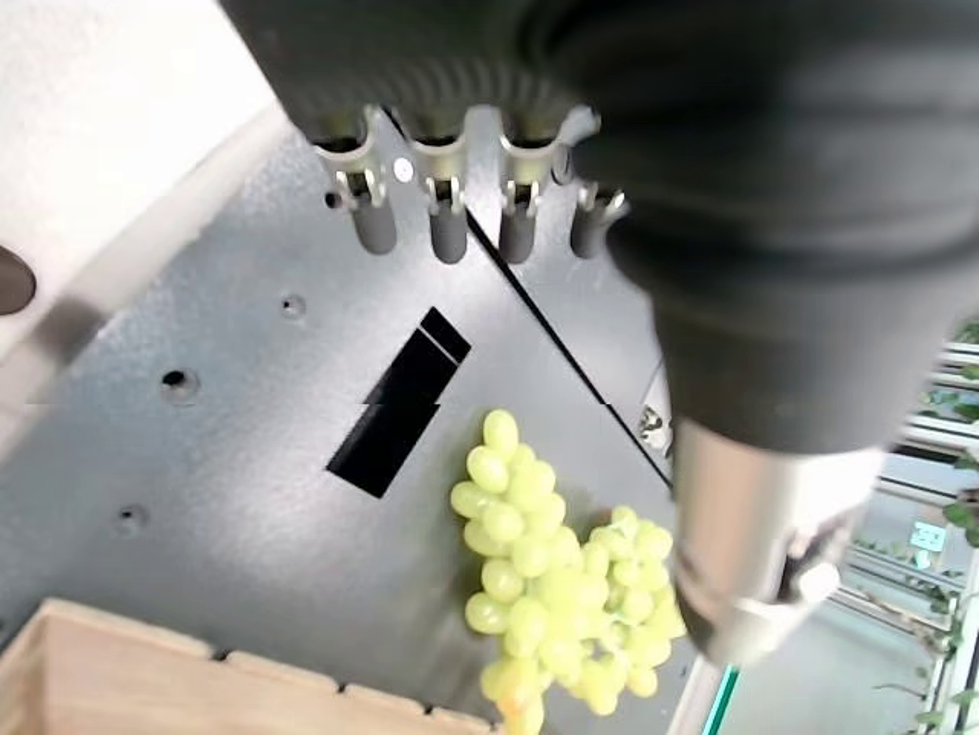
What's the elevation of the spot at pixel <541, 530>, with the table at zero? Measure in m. It's 0.044 m up.
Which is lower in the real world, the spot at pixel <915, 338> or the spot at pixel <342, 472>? It's the spot at pixel <342, 472>.
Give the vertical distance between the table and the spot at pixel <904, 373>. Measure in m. Its height is 0.188 m.
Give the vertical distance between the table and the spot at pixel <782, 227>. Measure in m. It's 0.179 m up.
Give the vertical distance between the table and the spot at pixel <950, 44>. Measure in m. It's 0.190 m up.
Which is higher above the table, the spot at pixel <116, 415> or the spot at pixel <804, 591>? It's the spot at pixel <804, 591>.
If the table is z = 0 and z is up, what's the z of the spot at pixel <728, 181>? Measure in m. It's 0.175 m up.
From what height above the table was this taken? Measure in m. The camera is at 0.196 m.
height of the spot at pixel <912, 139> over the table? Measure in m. It's 0.188 m up.
